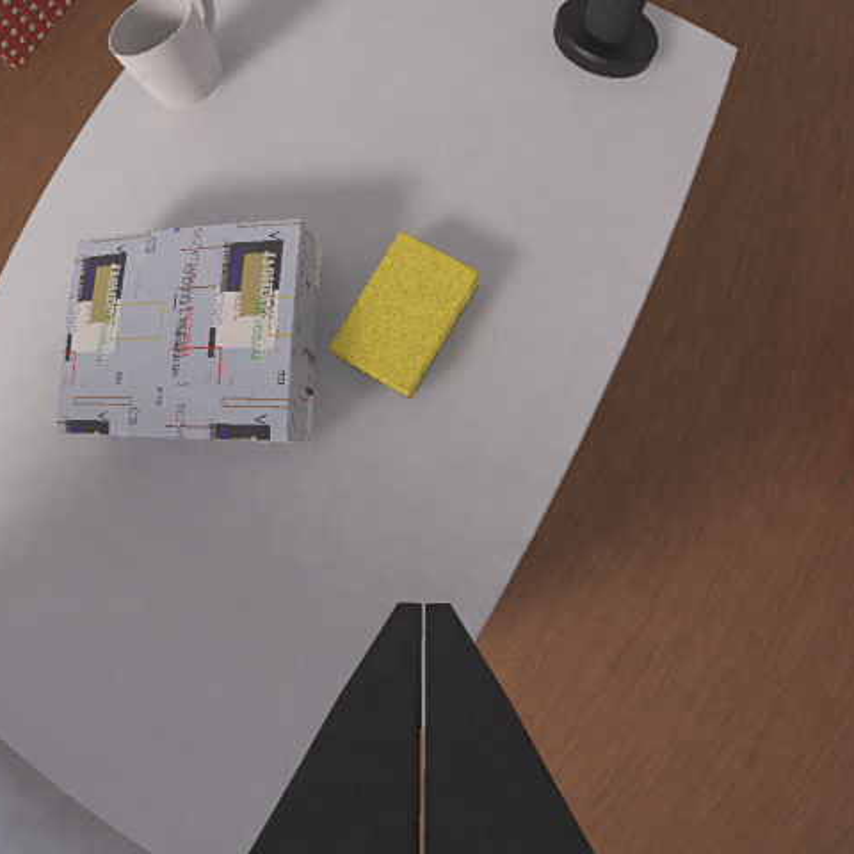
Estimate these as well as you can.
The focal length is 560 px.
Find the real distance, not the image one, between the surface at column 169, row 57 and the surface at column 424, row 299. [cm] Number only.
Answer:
28
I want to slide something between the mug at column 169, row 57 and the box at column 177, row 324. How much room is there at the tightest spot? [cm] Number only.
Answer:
14
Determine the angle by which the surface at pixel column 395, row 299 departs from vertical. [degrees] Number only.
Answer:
90
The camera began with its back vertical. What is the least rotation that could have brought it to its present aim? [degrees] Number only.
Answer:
86
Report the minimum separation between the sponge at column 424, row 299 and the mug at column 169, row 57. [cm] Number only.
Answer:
23
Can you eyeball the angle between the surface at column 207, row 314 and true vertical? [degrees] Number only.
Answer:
90
